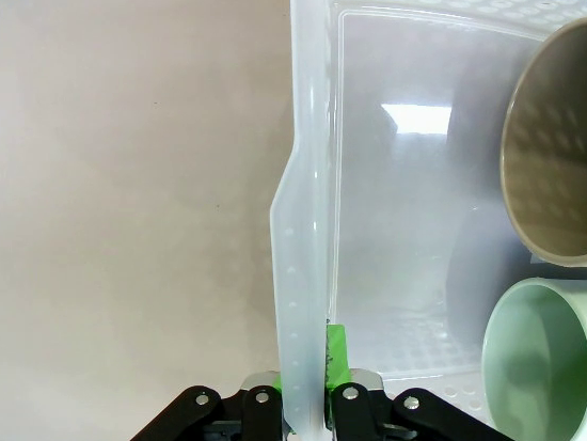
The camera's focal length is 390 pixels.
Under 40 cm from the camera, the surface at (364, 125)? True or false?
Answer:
true
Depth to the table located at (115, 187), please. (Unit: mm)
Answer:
190 mm
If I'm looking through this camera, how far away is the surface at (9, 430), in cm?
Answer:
29.2 cm
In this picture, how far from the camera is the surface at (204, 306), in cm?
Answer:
21.4 cm
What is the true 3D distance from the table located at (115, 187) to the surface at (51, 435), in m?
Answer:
0.281 m
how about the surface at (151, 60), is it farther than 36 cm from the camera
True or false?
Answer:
false
